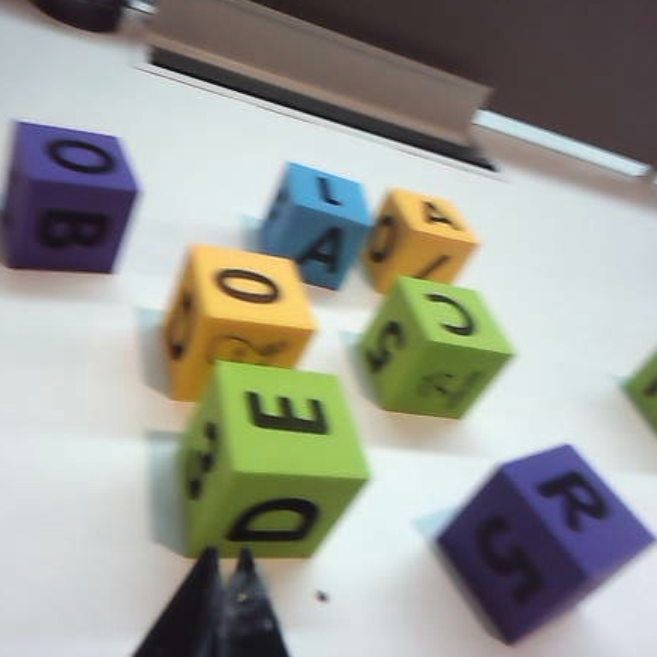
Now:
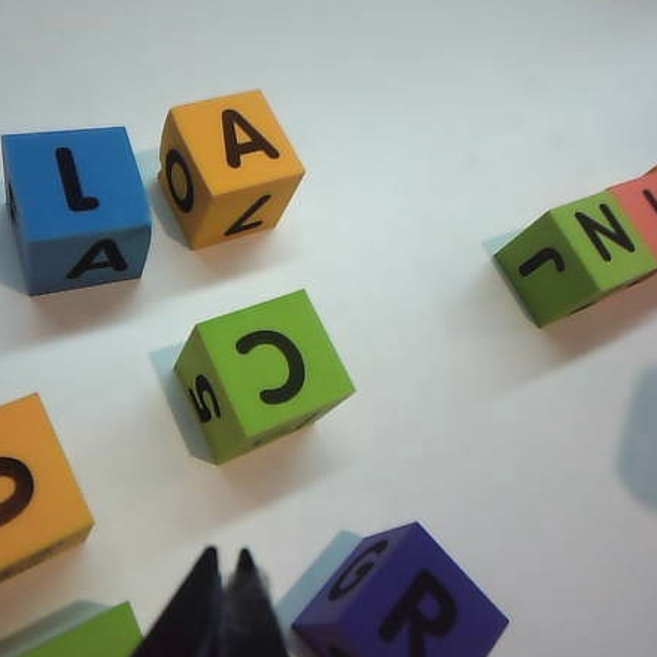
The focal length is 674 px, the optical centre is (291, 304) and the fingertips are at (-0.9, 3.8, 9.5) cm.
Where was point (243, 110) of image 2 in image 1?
[436, 205]
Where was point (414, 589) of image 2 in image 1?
[567, 479]
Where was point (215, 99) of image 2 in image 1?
[418, 195]
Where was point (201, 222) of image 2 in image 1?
[394, 264]
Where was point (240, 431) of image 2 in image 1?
[427, 338]
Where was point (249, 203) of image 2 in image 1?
[433, 256]
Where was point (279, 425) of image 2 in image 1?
[456, 348]
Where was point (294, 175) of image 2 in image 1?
[470, 242]
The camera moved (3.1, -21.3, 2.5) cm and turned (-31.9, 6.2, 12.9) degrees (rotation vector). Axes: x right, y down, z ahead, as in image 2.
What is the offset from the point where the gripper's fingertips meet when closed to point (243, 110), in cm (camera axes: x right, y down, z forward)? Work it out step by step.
Same point in image 1: (436, 205)
Lens distortion: small
Without the rotation = (436, 205) rotated by (31.9, -6.2, -12.9) degrees = (308, -291)
Shift in y = -291 − 110 = -401 px
Pixels from centre = -291 − 304 = -595 px
Depth = (focal length × move down − pixels from centre × move ahead) / shift = (674 × (-21.3) − (-595) × 2.5) / (-401) = (-14356.2 − (-1487.5)) / (-401) = -12868.7 / (-401) = 32.1 cm
Right of the camera = (x − centre x) × depth / focal length = (243 − 291) × 32.1 / 674 = -2.3 cm
Down from the camera = (y − centre y) × depth / focal length = (110 − 304) × 32.1 / 674 = -9.2 cm
Offset = (right, down, depth) − fingertips = (-2.3, -9.2, 32.1) − (-0.9, 3.8, 9.5) = (-1.4, -13.0, 22.6) cm
Would the fingertips close on that exact spot? no
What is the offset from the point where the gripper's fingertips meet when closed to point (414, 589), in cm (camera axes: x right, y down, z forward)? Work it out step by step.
Same point in image 1: (567, 479)
Lens distortion: small
Without the rotation = (567, 479) rotated by (31.9, -6.2, -12.9) degrees = (481, 37)
Shift in y = 37 − 589 = -552 px
Pixels from centre = 37 − 304 = -267 px
Depth = (focal length × move down − pixels from centre × move ahead) / shift = (674 × (-21.3) − (-267) × 2.5) / (-552) = (-14356.2 − (-667.5)) / (-552) = -13688.7 / (-552) = 24.8 cm
Right of the camera = (x − centre x) × depth / focal length = (414 − 291) × 24.8 / 674 = 4.5 cm
Down from the camera = (y − centre y) × depth / focal length = (589 − 304) × 24.8 / 674 = 10.5 cm
Offset = (right, down, depth) − fingertips = (4.5, 10.5, 24.8) − (-0.9, 3.8, 9.5) = (5.4, 6.7, 15.3) cm
Would the fingertips close on that exact spot? no
